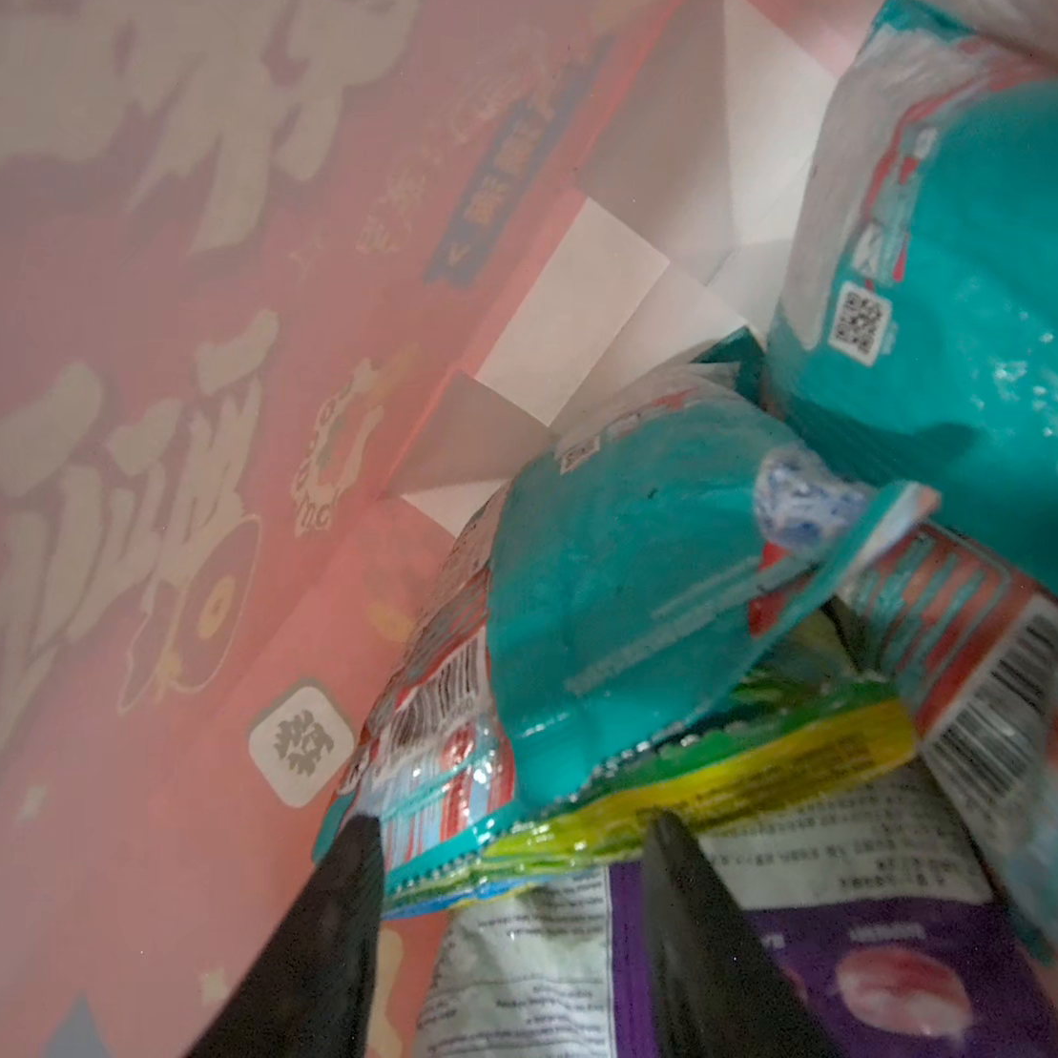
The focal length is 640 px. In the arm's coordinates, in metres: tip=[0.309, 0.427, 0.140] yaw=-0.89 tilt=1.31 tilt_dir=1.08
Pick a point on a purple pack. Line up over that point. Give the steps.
Purple pack: pixel (837, 974)
Where the gripper would land: (762, 870)
Offset right in the image ≈ 0.008 m
Offset up in the image ≈ -0.016 m
Image right, in the arm's axes = (cos(yaw), sin(yaw)) = (cos(-0.89), sin(-0.89)) = (0.629, -0.777)
Image up, in the arm's axes = (-sin(yaw), cos(yaw)) = (0.777, 0.629)
Move = offset right × image right + offset up × image up = 0.008 × (0.629, -0.777) + (-0.016) × (0.777, 0.629) = (-0.007, -0.016) m
New position = tip + move = (0.309, 0.427) + (-0.007, -0.016) = (0.302, 0.411) m
Length of the move = √((-0.007)² + (-0.016)²) = 0.017 m
Lined up before the move (within 0.02 m)? 0.017 < 0.02, so yes
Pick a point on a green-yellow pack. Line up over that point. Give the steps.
Green-yellow pack: pixel (736, 777)
Where the gripper would land: (762, 870)
Offset right in the image ≈ 0.012 m, after correcting for the viewing angle (in raw pixels, the point is left of the landing spot)
Offset up in the image ≈ 0.011 m
Image right, in the arm's axes = (cos(yaw), sin(yaw)) = (cos(-0.89), sin(-0.89)) = (0.629, -0.777)
Image up, in the arm's axes = (-sin(yaw), cos(yaw)) = (0.777, 0.629)
Move = offset right × image right + offset up × image up = 0.012 × (0.629, -0.777) + 0.011 × (0.777, 0.629) = (0.016, -0.002) m
New position = tip + move = (0.309, 0.427) + (0.016, -0.002) = (0.325, 0.425) m
Length of the move = √(0.016² + (-0.002)²) = 0.016 m
Lined up before the move (within 0.02 m)? 0.016 < 0.02, so yes
